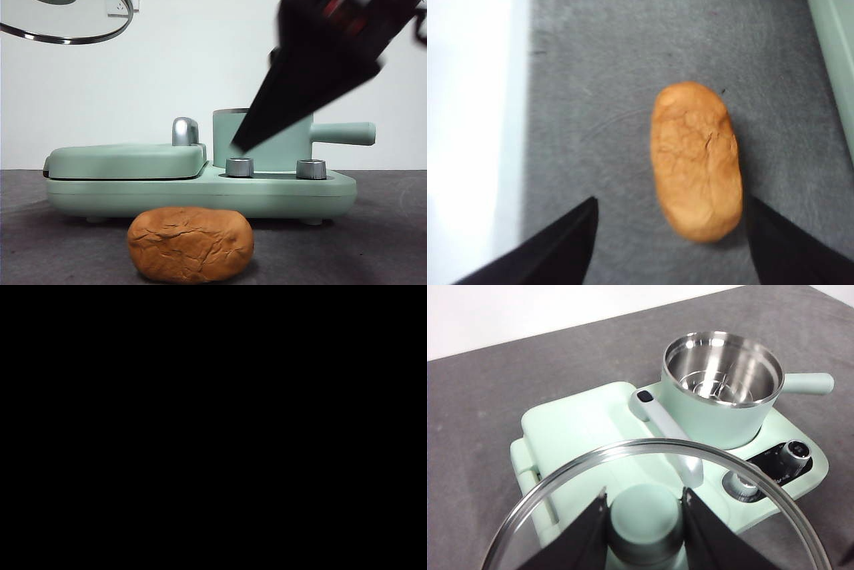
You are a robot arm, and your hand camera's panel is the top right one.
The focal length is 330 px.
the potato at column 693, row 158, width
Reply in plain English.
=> Something like 4.7 cm.
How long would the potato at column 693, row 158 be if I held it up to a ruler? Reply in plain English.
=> 9.3 cm, roughly.
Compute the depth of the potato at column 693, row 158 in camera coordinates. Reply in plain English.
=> 18.2 cm from the camera.
